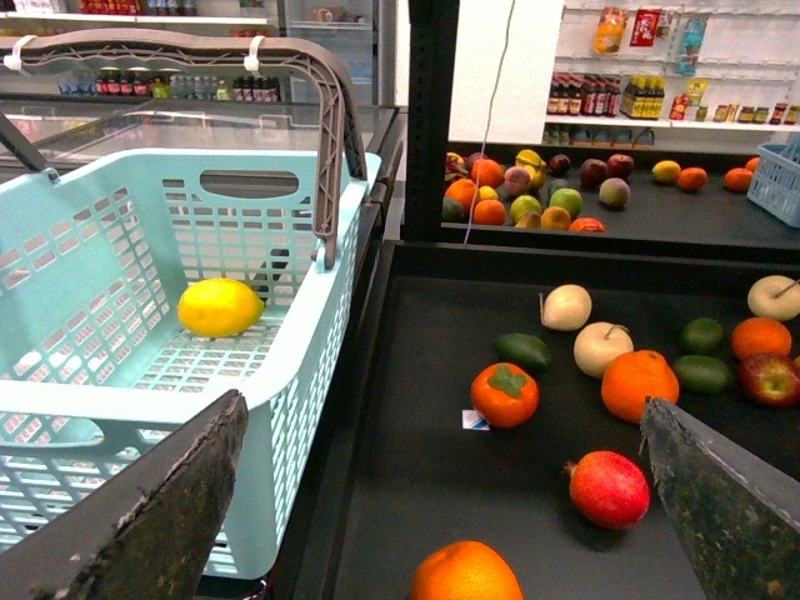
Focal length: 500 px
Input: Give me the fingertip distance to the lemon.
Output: 45.0 cm.
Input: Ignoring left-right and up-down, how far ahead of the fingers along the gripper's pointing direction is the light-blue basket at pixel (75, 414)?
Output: 6.3 cm.
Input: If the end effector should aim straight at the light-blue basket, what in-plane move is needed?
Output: 13.1 cm to the left; 6.0 cm down.
